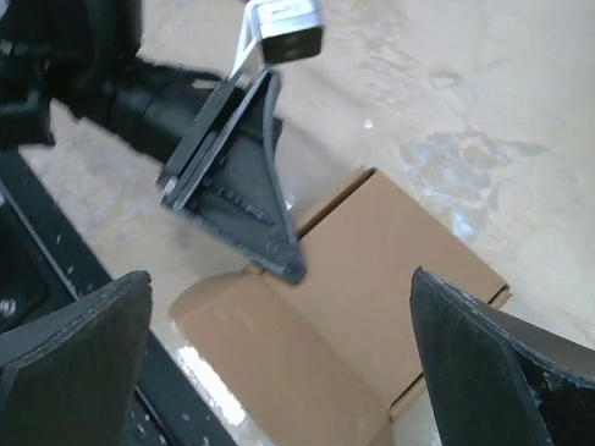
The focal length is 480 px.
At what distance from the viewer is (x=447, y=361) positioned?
0.379ft

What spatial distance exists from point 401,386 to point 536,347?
18.0 cm

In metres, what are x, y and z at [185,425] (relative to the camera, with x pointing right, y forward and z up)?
(-0.087, 0.365, -0.156)

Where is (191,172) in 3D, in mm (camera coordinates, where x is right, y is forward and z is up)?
(-60, 268, 28)

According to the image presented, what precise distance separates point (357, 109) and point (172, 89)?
0.204 metres

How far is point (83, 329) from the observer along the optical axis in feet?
0.321

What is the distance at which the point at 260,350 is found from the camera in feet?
0.822

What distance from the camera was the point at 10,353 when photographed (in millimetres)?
79

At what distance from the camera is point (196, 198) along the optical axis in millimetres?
274

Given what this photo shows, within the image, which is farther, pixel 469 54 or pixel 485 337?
pixel 469 54

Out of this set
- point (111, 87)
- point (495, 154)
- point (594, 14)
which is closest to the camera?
point (111, 87)

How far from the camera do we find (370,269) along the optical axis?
0.278m

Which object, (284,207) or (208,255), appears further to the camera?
(208,255)

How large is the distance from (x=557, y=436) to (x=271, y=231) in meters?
0.216

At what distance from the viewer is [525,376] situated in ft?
0.260

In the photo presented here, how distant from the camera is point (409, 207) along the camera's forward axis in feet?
0.970

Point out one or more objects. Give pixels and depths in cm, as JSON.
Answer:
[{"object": "box", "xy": [370, 313], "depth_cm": 26.9}]

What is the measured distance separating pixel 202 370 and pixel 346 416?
0.564 ft
